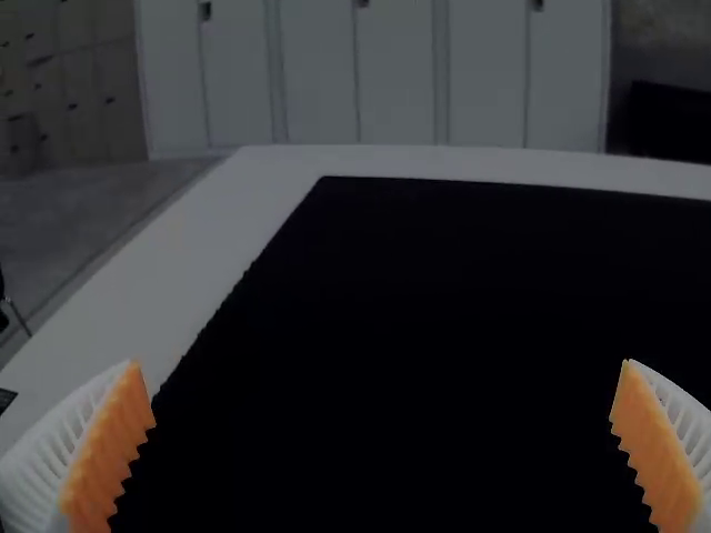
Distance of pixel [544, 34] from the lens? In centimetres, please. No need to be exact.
322 centimetres
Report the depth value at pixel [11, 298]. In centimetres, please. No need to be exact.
225 centimetres
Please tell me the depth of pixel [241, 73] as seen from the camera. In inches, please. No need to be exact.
143 inches
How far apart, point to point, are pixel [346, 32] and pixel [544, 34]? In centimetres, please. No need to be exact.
119 centimetres
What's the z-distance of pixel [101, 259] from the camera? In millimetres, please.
2601 millimetres
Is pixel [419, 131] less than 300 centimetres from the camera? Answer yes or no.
no
